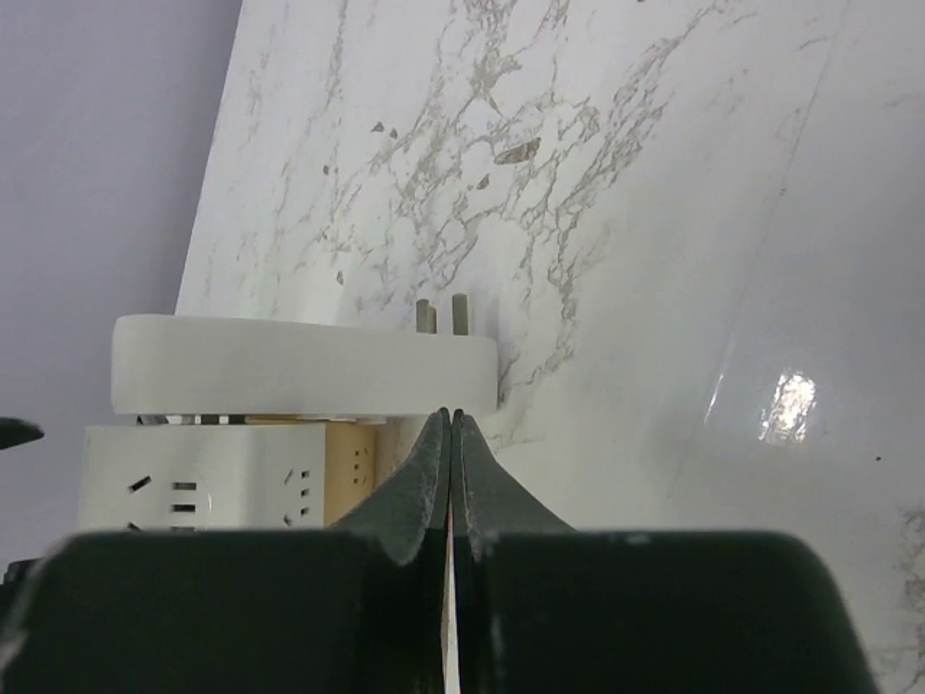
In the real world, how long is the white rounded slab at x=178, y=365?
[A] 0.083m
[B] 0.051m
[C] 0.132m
[C] 0.132m
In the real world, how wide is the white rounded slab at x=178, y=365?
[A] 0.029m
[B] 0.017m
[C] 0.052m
[A] 0.029m
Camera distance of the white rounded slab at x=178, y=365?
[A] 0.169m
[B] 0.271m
[A] 0.169m
